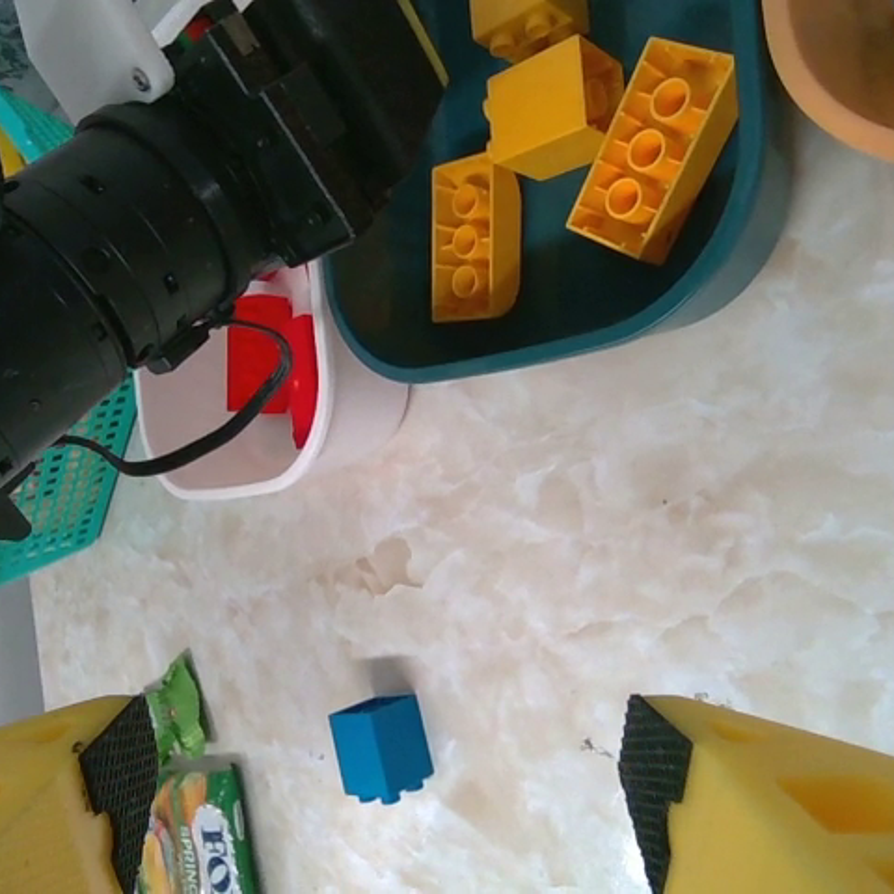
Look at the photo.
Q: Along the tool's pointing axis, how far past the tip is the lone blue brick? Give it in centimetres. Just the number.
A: 17.5
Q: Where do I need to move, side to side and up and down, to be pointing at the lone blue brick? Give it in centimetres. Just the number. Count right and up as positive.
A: -0.1, -19.4
